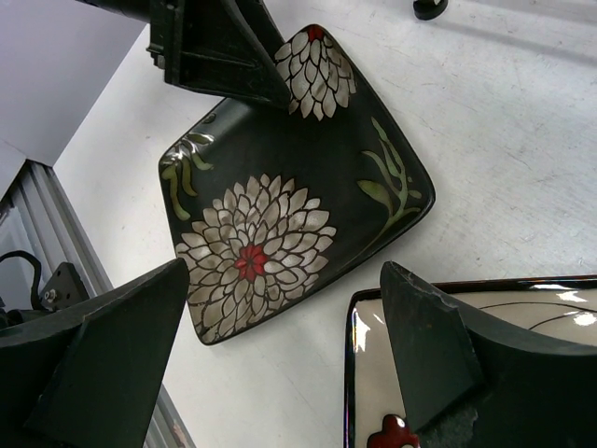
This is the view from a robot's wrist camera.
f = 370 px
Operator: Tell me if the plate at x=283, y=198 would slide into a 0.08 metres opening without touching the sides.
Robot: nope
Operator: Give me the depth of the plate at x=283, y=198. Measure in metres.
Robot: about 0.280 metres
